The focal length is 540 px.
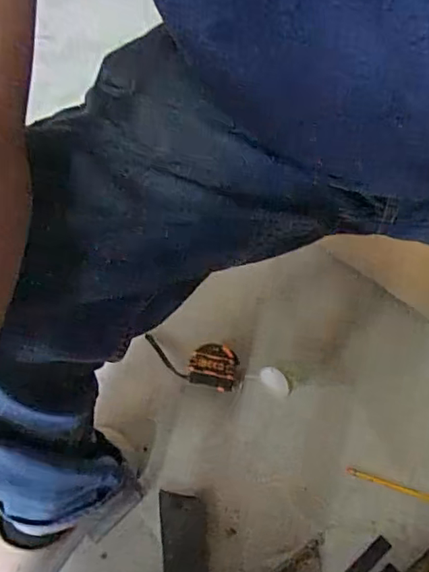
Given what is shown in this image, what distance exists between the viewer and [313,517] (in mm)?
675

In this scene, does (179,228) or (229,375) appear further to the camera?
(229,375)

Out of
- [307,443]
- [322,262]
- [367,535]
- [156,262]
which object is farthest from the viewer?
[322,262]

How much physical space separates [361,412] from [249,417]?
15.7cm

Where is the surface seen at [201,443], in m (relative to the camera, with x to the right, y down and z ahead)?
(-0.019, 0.220, 0.735)

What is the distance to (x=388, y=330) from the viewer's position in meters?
0.767

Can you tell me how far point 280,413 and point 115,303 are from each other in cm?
44.0

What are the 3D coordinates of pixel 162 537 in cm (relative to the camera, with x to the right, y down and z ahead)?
(-7.0, 33.2, 68.5)

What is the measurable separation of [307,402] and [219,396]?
12.6 centimetres

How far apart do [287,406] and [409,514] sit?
218mm

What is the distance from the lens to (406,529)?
655 mm

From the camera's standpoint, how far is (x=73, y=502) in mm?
547

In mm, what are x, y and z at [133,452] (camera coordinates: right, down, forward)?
(-112, 229, 729)

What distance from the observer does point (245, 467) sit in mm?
718

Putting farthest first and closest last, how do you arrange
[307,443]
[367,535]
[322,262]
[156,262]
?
[322,262] → [307,443] → [367,535] → [156,262]

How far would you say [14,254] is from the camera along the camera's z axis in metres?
0.280

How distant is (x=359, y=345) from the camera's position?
768 mm

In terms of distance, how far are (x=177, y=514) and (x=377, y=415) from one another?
1.001 feet

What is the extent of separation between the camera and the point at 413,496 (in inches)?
26.31

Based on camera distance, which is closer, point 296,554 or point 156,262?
point 156,262

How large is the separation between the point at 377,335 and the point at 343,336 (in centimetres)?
4.9

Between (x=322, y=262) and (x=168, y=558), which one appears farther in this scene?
(x=322, y=262)

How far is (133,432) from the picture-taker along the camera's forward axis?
29.03 inches
